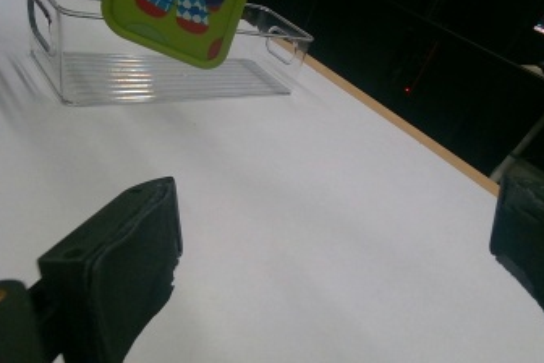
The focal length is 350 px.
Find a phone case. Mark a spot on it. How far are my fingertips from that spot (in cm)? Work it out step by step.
Where the fingertips would meet: pixel (332, 195), depth ≈ 11.2 cm
Phone case: pixel (174, 12), depth ≈ 20.4 cm
Ahead = object depth - fingertip depth = 20.4 - 11.2 = 9.2 cm
Right of the fingertips ≈ -8.5 cm
Down from the fingertips ≈ -10.0 cm
Total distance = √(ahead² + right² + down²) = √(9.2² + (-8.5)² + (-10.0)²) = 16.0 cm
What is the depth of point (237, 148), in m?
0.306
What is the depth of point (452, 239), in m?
0.313
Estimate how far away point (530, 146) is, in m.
1.502
